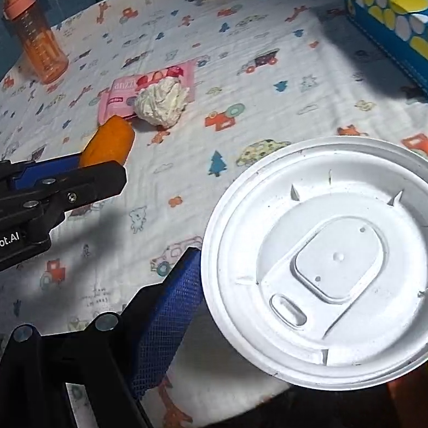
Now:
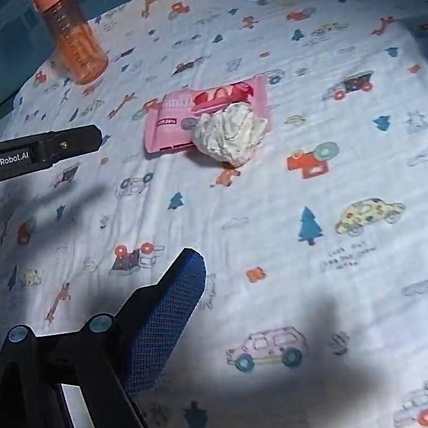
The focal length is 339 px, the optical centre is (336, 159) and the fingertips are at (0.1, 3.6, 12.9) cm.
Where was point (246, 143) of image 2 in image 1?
[172, 107]
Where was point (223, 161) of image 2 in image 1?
[157, 124]
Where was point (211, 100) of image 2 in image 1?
[150, 81]
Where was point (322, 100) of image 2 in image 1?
[236, 74]
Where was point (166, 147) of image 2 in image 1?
[114, 118]
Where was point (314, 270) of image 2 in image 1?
[218, 194]
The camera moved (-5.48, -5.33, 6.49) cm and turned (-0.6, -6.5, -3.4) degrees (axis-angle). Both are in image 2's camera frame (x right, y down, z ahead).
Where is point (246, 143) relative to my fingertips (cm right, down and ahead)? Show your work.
Same point in image 1: (172, 107)
Lens distortion: too large to triangulate
Estimated depth ≈ 27.2 cm
Right of the camera ≈ -7.4 cm
Down from the camera ≈ -1.3 cm
From the fingertips = (right, down, depth) − fingertips = (-7.4, -1.3, 27.2) − (0.1, 3.6, 12.9) = (-7.5, -4.9, 14.3) cm
Between the fingers? no
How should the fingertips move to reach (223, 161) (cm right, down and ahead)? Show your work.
Same point in image 1: (157, 124)
Lens distortion: too large to triangulate
Estimated depth ≈ 28.1 cm
Right of the camera ≈ -9.7 cm
Down from the camera ≈ 0.2 cm
From the fingertips = (right, down, depth) − fingertips = (-9.7, 0.2, 28.1) − (0.1, 3.6, 12.9) = (-9.8, -3.4, 15.2) cm
Between the fingers? no
